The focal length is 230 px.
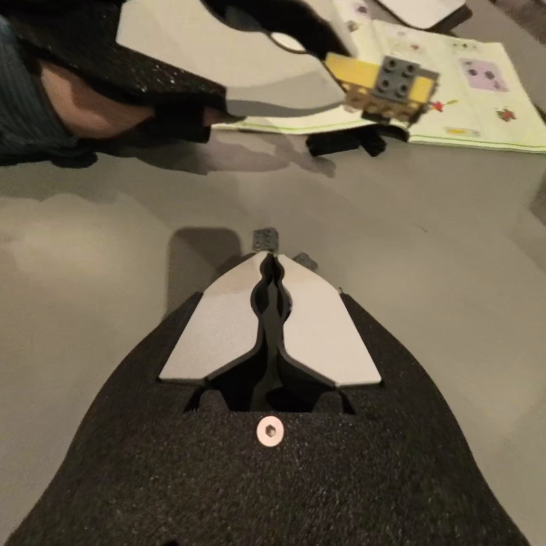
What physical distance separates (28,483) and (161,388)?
0.122m

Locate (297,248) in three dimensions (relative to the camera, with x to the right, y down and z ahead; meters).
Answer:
(0.018, -0.018, 0.173)

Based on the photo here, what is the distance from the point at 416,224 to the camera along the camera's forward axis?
0.660 feet

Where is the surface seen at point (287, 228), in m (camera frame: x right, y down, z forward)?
(0.012, -0.035, 0.176)

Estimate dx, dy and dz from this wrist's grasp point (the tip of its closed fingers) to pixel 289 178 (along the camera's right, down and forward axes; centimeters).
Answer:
(1.4, -6.9, 4.6)

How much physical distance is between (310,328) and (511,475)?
20.3 centimetres

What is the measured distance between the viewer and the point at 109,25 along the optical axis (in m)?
0.082

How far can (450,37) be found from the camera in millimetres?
295

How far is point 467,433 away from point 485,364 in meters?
0.053

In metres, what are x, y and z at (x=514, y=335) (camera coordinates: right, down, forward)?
(0.197, 0.051, 0.187)

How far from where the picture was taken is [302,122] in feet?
0.677

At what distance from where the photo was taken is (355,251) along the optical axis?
18.2 centimetres

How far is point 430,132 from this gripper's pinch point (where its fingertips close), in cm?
23.0

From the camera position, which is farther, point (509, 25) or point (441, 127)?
point (509, 25)

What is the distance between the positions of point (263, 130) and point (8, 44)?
0.147m

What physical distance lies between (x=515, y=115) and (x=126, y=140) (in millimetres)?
421

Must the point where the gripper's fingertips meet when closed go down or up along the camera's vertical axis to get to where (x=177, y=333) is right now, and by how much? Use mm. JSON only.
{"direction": "down", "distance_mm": 30}

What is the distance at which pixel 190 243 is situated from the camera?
0.520 ft

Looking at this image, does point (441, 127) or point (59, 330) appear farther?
point (441, 127)

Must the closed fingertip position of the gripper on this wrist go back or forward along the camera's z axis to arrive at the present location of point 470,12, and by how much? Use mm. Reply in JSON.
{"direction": "forward", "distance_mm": 190}

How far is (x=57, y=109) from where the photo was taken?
12.1cm

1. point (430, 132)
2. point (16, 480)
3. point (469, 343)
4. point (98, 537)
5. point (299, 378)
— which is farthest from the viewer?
point (430, 132)

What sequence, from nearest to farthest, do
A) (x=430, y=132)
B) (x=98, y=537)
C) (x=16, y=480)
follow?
(x=98, y=537), (x=16, y=480), (x=430, y=132)

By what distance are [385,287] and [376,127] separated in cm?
16.2

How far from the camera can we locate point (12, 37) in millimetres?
100

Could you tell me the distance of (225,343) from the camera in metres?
0.073

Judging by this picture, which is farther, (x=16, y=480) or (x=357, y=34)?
(x=357, y=34)
